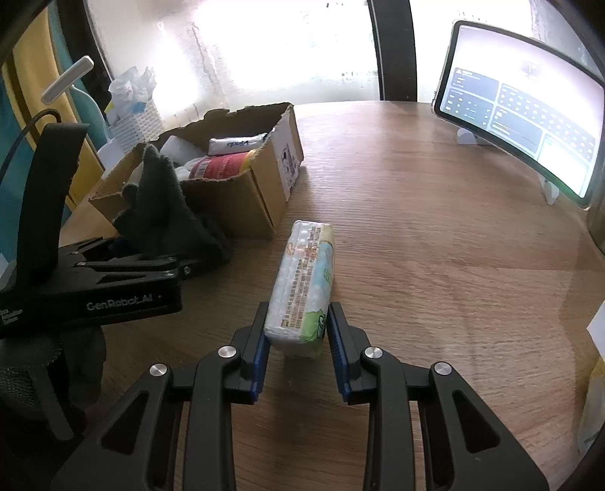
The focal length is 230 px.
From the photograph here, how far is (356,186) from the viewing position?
0.201 metres

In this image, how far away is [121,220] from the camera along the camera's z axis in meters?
0.149

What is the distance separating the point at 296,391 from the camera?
0.111 meters

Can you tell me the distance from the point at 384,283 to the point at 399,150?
16.6 cm

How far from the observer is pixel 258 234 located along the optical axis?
0.179 metres

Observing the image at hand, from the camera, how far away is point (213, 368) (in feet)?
0.218

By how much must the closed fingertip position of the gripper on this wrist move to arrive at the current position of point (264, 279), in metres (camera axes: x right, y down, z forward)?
(-0.026, -0.014, 0.031)

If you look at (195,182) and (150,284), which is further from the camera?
(195,182)

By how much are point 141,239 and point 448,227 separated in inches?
9.45

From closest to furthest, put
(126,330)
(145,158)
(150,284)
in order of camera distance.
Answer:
(150,284) < (145,158) < (126,330)

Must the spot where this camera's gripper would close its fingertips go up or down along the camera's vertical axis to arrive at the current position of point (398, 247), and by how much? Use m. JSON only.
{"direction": "up", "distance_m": 0.037}

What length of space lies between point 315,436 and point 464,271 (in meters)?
0.137

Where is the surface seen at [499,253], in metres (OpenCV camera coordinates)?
(0.149, 0.005, 0.127)

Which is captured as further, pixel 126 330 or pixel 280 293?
pixel 126 330

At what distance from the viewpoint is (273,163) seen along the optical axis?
16.4 cm

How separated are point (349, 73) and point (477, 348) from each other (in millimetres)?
486

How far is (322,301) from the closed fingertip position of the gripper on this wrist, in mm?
36

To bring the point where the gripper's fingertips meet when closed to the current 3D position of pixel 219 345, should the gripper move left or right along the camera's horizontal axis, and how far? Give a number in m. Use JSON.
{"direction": "left", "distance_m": 0.054}

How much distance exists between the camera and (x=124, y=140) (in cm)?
36.8

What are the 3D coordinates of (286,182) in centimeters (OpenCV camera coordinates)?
(-1.2, -5.6, 19.5)

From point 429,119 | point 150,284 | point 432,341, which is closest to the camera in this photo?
point 150,284

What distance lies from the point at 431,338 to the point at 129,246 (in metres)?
0.241

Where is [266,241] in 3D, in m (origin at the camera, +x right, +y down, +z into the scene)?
(-0.027, -0.005, 0.182)

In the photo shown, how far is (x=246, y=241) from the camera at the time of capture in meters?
0.186

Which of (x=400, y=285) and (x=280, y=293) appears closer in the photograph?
(x=280, y=293)

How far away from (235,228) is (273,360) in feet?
0.336

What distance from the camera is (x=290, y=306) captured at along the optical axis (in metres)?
0.094
